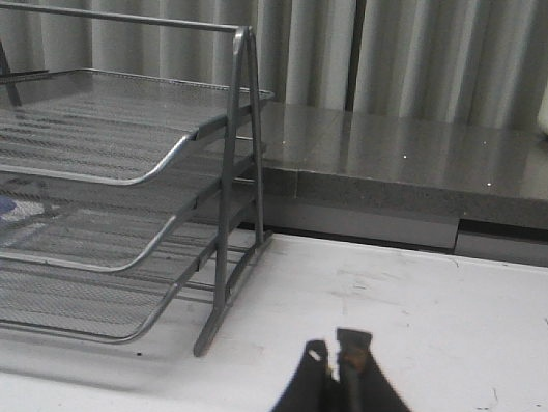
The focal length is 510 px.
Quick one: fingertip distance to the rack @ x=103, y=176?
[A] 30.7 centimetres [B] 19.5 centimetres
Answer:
[A] 30.7 centimetres
